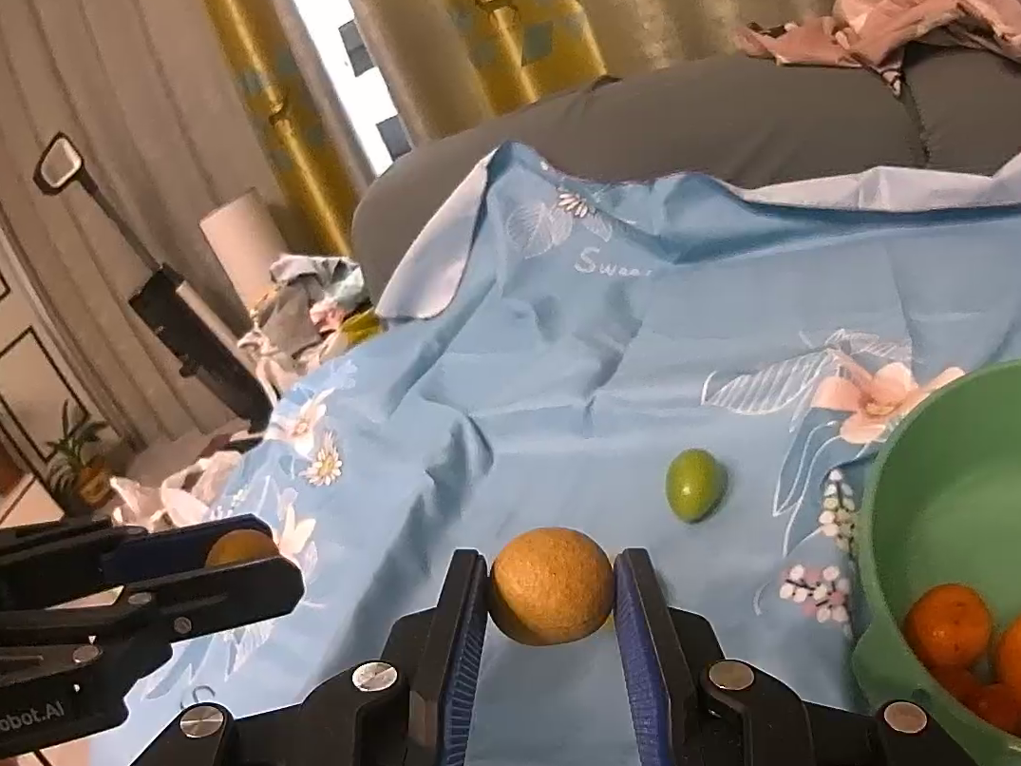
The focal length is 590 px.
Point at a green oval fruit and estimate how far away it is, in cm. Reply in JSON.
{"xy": [697, 482], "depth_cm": 33.1}
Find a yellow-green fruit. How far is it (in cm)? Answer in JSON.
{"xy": [550, 580], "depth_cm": 11.0}
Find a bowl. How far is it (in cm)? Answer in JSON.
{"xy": [1014, 507], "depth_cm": 23.3}
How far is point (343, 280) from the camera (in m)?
0.925
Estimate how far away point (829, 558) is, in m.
0.246
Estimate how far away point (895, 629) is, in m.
0.163
